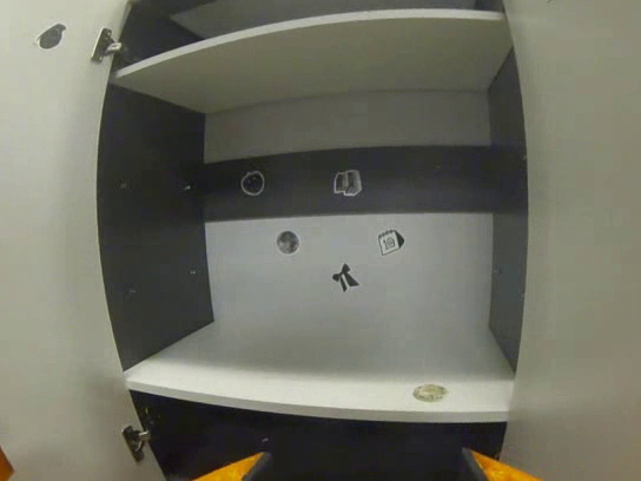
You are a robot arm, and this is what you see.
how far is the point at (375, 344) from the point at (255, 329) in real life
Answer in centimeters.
21.3 cm
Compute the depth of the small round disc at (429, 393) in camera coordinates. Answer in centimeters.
34.4 cm
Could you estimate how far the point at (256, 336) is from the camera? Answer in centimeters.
57.1 cm
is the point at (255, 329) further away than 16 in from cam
Yes
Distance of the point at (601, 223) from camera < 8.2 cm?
No
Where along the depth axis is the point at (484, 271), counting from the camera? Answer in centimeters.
56.0 cm
